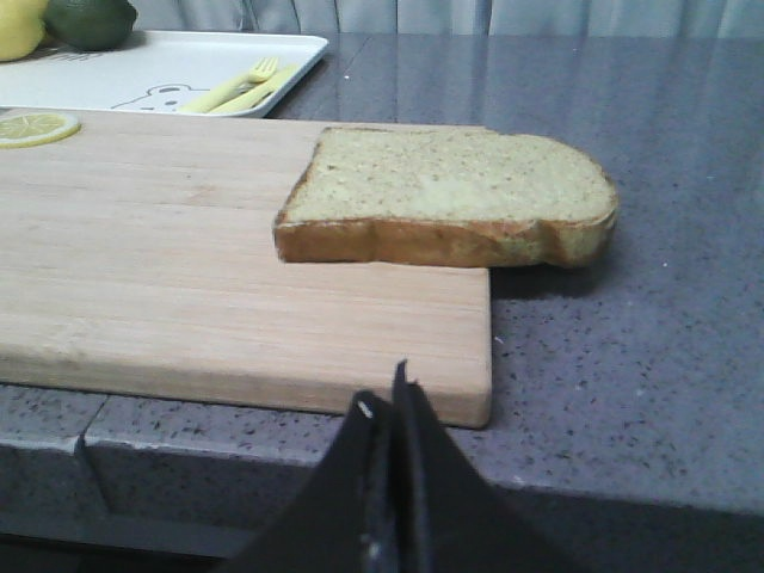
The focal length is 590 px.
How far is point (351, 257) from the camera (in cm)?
24.4
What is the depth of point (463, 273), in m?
0.238
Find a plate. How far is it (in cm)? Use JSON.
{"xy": [160, 71], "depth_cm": 55.1}
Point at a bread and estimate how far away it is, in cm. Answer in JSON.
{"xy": [460, 196], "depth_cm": 25.6}
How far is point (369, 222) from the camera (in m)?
0.238
